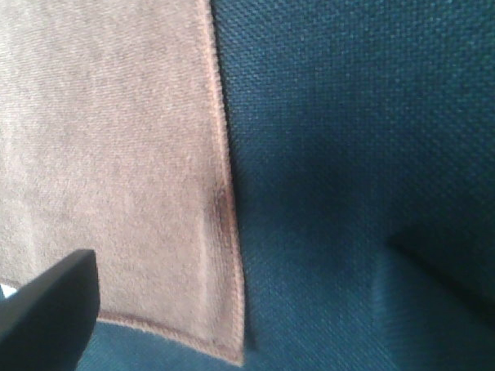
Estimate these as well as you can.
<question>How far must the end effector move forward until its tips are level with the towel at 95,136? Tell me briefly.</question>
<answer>6.8 centimeters from the fingertips.</answer>
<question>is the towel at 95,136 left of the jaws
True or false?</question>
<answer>True</answer>
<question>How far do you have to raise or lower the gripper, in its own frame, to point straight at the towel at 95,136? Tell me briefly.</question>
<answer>Nudge it 2.4 centimeters up.</answer>
